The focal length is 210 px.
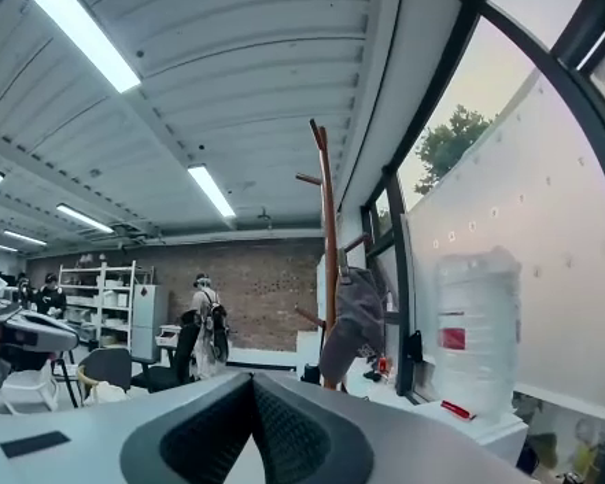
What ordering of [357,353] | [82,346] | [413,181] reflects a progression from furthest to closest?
[82,346], [413,181], [357,353]

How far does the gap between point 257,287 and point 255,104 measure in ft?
9.891

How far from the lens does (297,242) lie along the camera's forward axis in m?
4.141

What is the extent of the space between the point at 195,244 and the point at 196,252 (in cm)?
19.1

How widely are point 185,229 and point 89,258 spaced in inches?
106.76

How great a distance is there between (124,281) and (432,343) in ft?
17.032

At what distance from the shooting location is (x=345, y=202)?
312.2 centimetres

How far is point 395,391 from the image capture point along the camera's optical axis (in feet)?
5.379

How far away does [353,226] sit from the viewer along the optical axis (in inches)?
122.03

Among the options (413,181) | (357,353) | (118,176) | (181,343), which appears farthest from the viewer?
(118,176)

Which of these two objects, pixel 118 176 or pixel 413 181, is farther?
pixel 118 176

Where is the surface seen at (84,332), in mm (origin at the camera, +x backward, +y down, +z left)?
(-2749, 1897, 4816)

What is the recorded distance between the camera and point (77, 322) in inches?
111.90

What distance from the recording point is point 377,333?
0.395m

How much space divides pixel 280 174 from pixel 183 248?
107.52 inches

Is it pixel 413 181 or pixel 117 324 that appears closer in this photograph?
pixel 413 181

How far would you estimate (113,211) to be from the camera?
111.58 inches

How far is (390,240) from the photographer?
222.0 centimetres

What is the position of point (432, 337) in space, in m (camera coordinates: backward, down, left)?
(-1.455, 0.701, -1.056)

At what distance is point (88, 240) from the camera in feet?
11.387

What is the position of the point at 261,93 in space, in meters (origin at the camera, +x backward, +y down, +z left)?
(-1.644, -1.304, 0.297)

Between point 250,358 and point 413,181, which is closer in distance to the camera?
point 413,181

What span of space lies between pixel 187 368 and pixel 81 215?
124.05 inches
